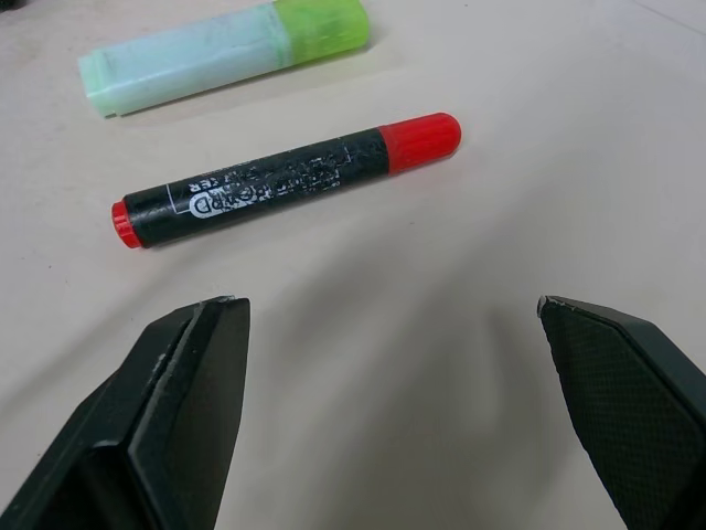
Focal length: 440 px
<question>How far is the red marker near (287, 176) located from the highlighter near (220, 54)?</question>
<answer>6.0 cm</answer>
<question>The highlighter near (220, 54): less than 30 cm from camera?</question>
<answer>yes</answer>
<question>Find the depth of the red marker near (287, 176).</question>
<answer>13.9 cm</answer>
